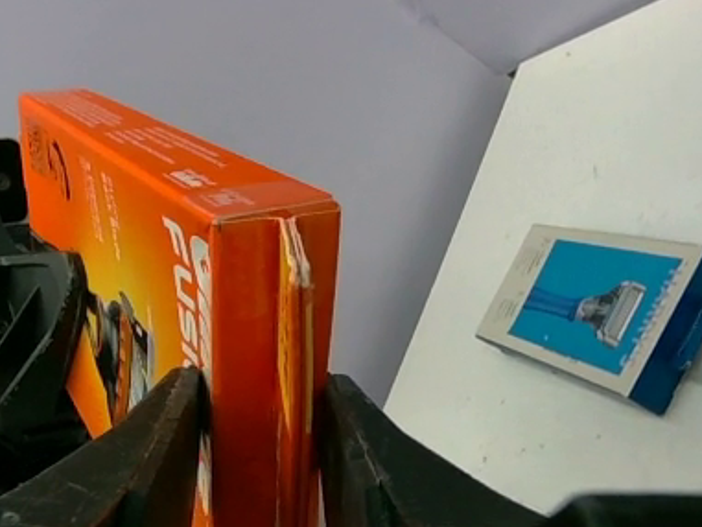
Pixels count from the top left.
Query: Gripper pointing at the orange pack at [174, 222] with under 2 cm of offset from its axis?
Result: no
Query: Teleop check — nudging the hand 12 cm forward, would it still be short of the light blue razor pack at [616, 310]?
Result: yes
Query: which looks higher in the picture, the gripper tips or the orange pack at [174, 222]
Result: the orange pack at [174, 222]
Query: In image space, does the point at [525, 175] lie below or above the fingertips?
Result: above
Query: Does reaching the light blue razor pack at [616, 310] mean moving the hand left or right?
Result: right
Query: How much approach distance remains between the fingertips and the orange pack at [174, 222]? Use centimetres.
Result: 1.5 cm
